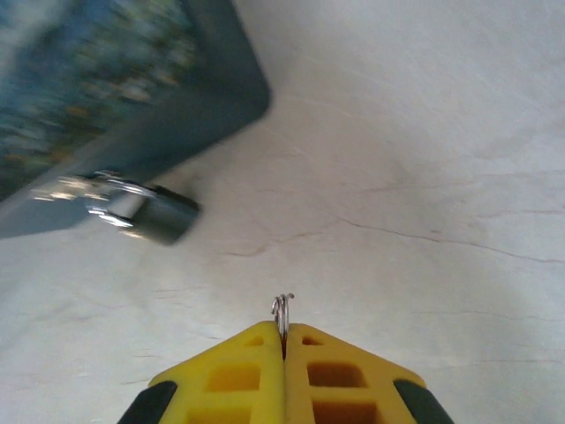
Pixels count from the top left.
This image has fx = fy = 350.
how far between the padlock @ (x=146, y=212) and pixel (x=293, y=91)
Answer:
Roughly 9.4 centimetres.
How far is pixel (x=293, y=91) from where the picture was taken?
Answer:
Roughly 17.1 centimetres.
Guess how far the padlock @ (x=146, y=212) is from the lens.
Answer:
Roughly 17.0 centimetres.
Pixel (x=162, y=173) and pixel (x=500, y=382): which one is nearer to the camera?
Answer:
Pixel (x=500, y=382).
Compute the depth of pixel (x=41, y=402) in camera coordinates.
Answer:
Roughly 25.0 centimetres.
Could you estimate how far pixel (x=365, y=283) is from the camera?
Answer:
Roughly 16.8 centimetres.
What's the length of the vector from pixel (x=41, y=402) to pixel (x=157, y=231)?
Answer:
Roughly 18.2 centimetres.
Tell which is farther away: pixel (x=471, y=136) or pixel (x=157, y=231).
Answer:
Pixel (x=157, y=231).
